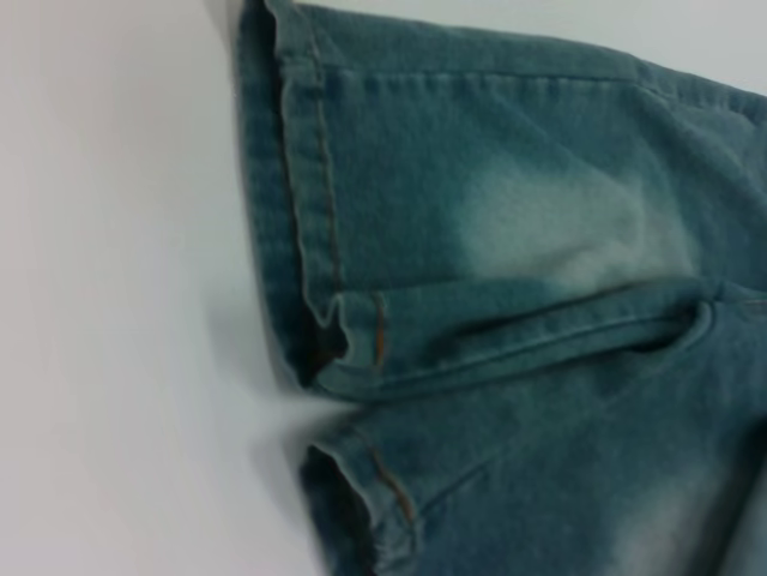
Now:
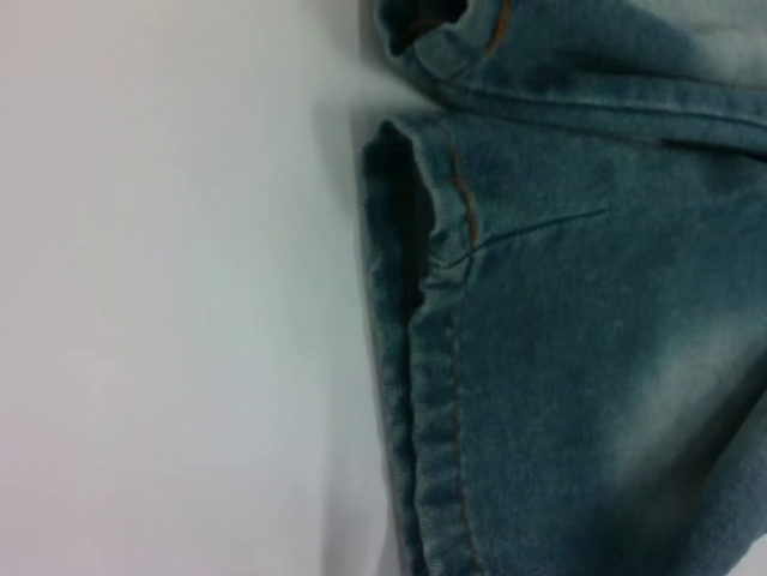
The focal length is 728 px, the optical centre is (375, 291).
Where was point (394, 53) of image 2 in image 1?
[304, 386]
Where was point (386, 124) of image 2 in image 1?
[311, 447]
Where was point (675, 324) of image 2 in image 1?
[619, 509]
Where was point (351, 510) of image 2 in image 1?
out of view
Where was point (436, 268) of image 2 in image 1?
[383, 553]
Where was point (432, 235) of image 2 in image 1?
[371, 528]
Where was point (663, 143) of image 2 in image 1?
[549, 367]
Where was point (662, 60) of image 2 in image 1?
[525, 305]
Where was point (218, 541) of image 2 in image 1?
out of view
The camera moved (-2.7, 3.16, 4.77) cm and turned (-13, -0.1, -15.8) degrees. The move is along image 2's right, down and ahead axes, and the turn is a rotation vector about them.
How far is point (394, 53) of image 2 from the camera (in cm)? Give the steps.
Match in image 1: (304, 386)
Lens distortion: small
Corrected for the turn = (304, 386) rotated by (13, 0.1, 15.8) degrees = (305, 199)
Shift in y = 199 − 53 = 146 px
Pixels from centre = 199 − 291 = -92 px
Depth = (focal length × move down − pixels from centre × move ahead) / shift = (728 × 3.16 − (-92) × 4.77) / 146 = (2300.48 − (-438.84)) / 146 = 2739.32 / 146 = 18.8 cm
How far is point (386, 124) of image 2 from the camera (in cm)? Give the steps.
Match in image 1: (311, 447)
Lens distortion: small
Corrected for the turn = (311, 447) rotated by (13, 0.1, 15.8) degrees = (297, 259)
Shift in y = 259 − 124 = 135 px
Pixels from centre = 259 − 291 = -32 px
Depth = (focal length × move down − pixels from centre × move ahead) / shift = (728 × 3.16 − (-32) × 4.77) / 135 = (2300.48 − (-152.64)) / 135 = 2453.12 / 135 = 18.2 cm
